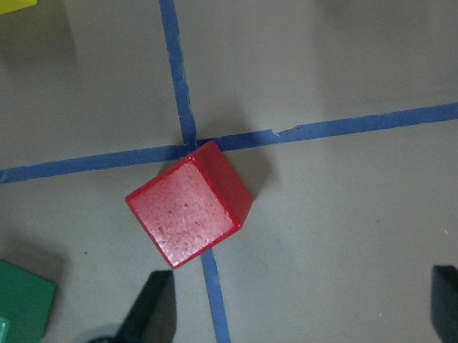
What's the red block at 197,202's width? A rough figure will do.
About 6 centimetres.
